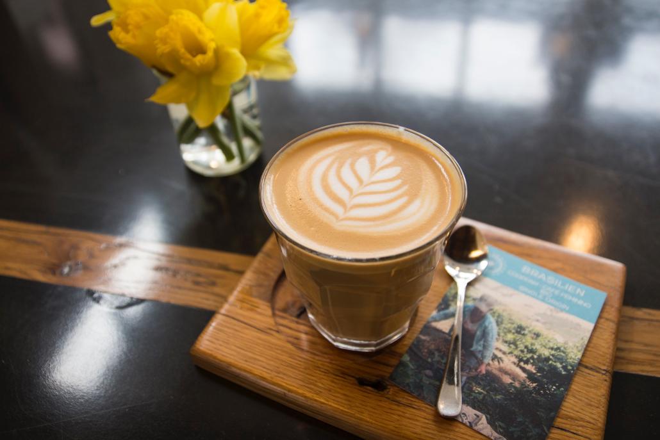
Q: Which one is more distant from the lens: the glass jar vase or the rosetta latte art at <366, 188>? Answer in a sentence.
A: The glass jar vase is further.
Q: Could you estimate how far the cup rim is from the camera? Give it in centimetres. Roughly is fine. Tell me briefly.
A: 35cm or so.
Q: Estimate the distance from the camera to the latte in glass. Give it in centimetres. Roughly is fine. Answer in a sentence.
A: The depth is 38cm.
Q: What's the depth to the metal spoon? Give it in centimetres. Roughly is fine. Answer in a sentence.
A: That's 43cm.
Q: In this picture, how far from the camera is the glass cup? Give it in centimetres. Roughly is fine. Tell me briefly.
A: Depth: 37cm.
